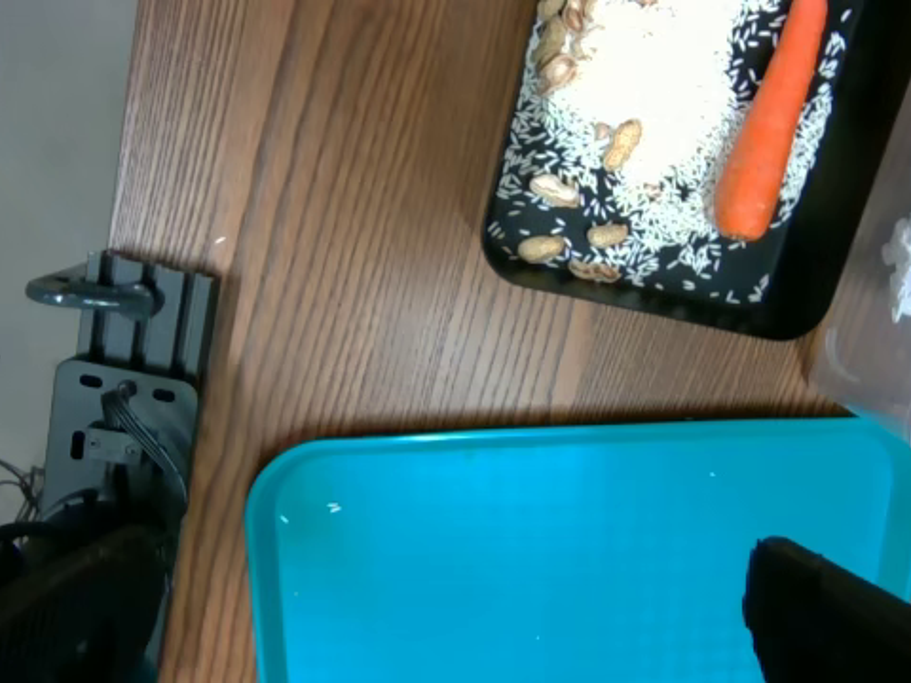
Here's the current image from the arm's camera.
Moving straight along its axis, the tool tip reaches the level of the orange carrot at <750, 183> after 24.4 centimetres.
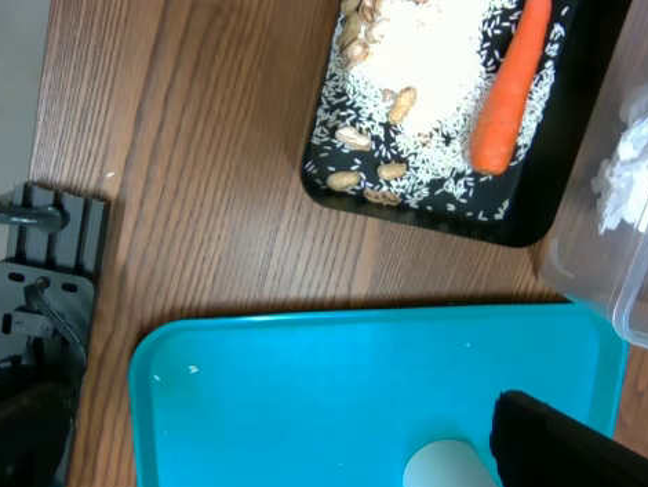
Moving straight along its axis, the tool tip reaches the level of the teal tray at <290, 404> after 20.9 centimetres.
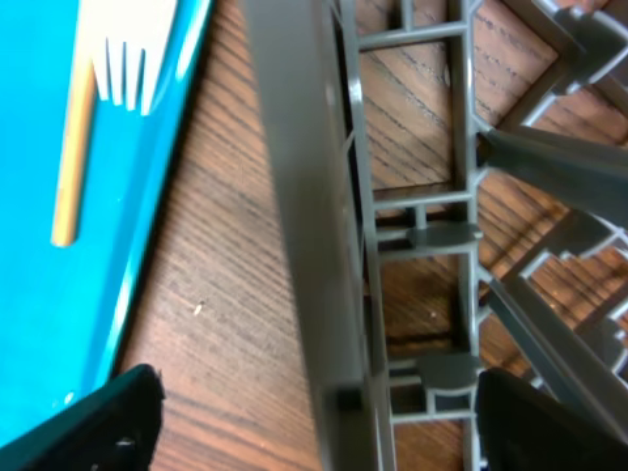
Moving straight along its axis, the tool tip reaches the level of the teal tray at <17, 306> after 8.2 centimetres.
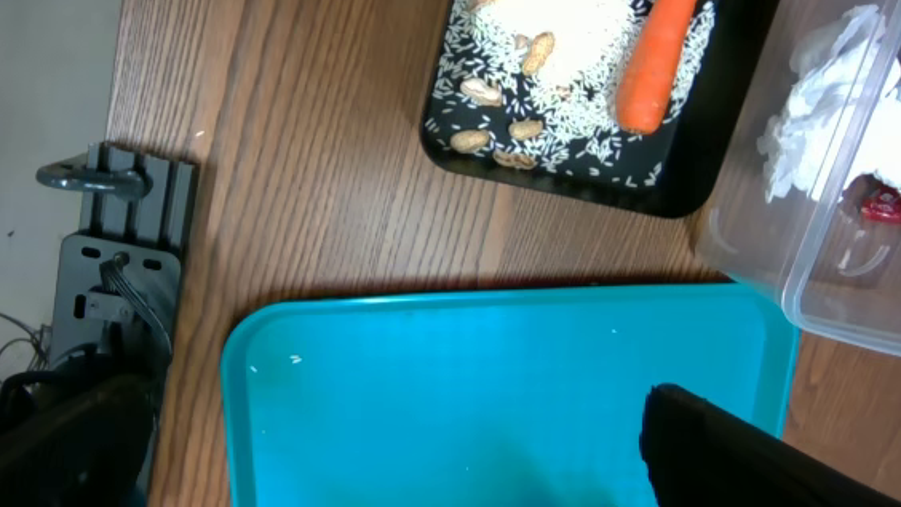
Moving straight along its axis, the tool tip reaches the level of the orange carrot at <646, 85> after 24.4 centimetres.
